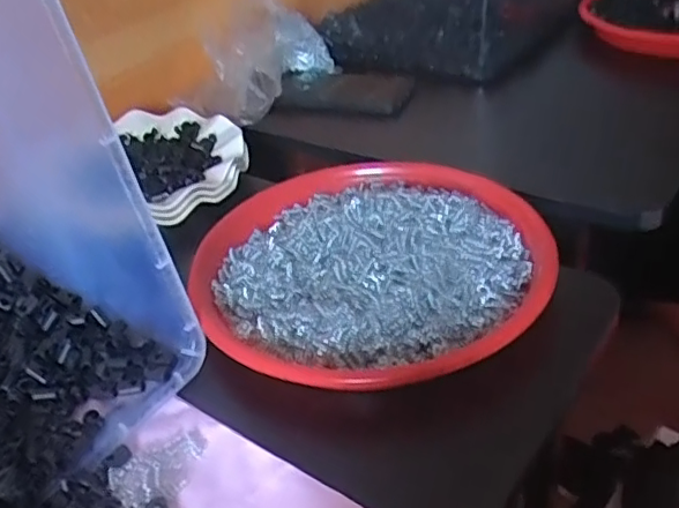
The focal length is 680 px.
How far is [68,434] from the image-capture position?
0.37m

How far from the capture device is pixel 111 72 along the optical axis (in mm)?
699

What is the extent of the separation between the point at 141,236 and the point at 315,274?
0.418 feet

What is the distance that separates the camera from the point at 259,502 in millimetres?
339

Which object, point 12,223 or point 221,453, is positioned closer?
point 221,453

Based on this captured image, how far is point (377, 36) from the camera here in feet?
2.59

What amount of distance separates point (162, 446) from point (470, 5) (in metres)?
0.62

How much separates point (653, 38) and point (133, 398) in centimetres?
62.3

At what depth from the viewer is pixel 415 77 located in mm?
744

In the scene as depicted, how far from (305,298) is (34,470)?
0.604 feet

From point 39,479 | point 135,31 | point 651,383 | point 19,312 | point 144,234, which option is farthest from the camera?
point 651,383

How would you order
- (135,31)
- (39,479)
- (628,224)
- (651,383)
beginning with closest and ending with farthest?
(39,479)
(628,224)
(135,31)
(651,383)

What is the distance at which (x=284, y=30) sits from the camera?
0.78 m

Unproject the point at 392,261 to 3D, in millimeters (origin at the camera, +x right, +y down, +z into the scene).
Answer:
(35, 5, 450)

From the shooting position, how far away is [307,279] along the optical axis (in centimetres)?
46.4

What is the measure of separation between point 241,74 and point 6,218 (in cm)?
29.7

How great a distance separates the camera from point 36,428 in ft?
1.24

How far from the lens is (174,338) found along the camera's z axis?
16.53 inches

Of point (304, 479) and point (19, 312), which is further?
point (19, 312)

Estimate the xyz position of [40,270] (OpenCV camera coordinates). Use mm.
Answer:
(-195, 11, 446)

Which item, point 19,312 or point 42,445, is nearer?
point 42,445

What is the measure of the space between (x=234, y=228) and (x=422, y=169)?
0.507 feet

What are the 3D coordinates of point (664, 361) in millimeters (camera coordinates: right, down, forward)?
(482, 160, 1012)
